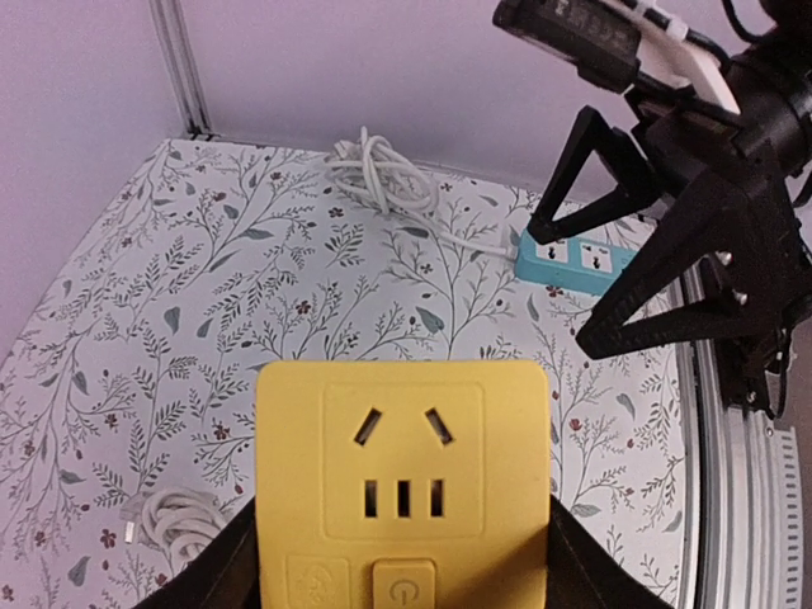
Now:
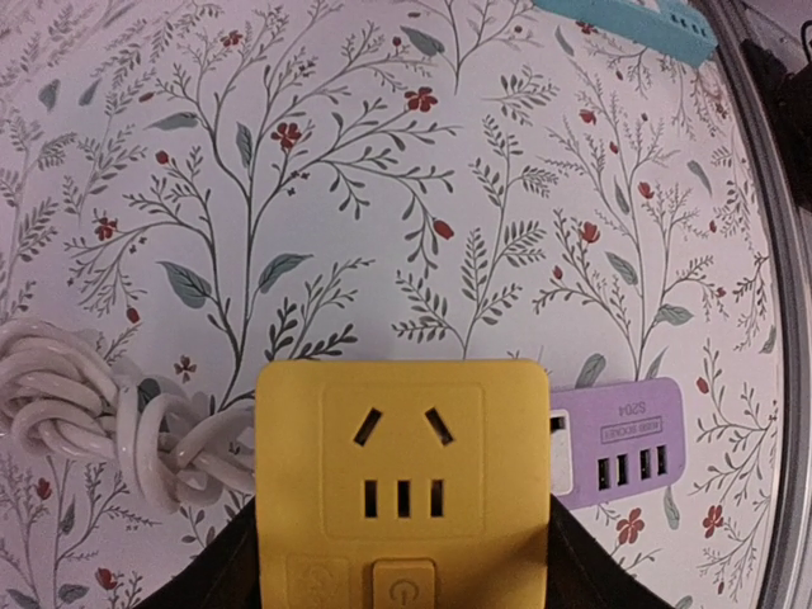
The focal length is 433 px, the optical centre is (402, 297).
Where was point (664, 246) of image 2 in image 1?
[583, 464]
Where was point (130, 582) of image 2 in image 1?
out of view
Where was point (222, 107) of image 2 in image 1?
hidden
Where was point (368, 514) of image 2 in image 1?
moved
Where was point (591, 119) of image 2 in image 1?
hidden
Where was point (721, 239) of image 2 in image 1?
[637, 452]
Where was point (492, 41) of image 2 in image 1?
[478, 316]
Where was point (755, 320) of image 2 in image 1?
[661, 508]
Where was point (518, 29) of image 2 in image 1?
[499, 303]
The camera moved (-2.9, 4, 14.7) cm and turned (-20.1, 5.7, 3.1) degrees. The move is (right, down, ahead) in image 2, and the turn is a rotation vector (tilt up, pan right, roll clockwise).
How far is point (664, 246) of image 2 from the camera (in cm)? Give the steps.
Same point in image 1: (583, 464)
Lens distortion: too large to triangulate
Depth ~ 21.6 cm
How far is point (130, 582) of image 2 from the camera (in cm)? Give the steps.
Same point in image 1: out of view, so can't triangulate
Depth ~ 14.3 cm
